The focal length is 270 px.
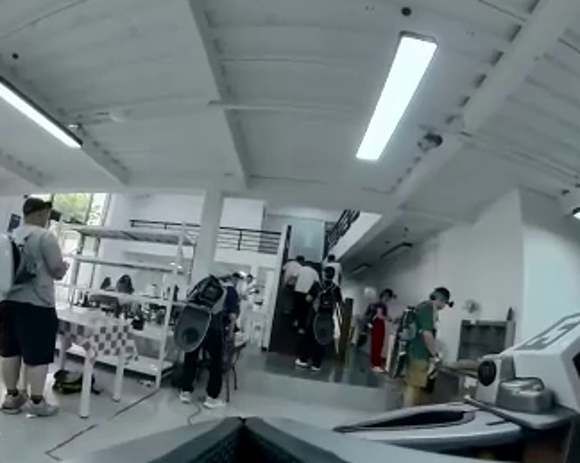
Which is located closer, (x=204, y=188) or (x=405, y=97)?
(x=405, y=97)

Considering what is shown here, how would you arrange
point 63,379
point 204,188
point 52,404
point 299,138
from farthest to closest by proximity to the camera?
point 204,188
point 299,138
point 63,379
point 52,404

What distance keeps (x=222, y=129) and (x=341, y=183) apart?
1.782 metres

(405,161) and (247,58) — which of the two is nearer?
(247,58)

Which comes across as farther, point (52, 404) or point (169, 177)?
point (169, 177)

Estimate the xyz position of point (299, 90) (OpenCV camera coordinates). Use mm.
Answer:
(106, -1162, 2198)

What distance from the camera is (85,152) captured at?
276.0 centimetres

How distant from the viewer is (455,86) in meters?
1.876

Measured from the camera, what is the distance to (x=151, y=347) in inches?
112.09

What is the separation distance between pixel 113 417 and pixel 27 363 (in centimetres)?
79.1

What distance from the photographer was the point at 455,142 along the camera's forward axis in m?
2.245

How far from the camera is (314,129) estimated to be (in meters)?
2.651

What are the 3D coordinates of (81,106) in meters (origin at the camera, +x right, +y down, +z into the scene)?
(-2.049, -1.415, 2.251)

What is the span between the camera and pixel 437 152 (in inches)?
101.43

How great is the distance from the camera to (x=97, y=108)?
2.314m

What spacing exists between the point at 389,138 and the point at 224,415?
2.712 metres

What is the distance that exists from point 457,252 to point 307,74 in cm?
332.1

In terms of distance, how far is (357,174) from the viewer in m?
3.388

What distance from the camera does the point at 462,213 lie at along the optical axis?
370.8 cm

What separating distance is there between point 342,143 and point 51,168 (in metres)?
4.329

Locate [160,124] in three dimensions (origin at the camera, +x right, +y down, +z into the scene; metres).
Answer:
(-1.329, -1.203, 2.669)

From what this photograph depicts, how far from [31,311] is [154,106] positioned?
213.1 centimetres

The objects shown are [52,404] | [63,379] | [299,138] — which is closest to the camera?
[52,404]
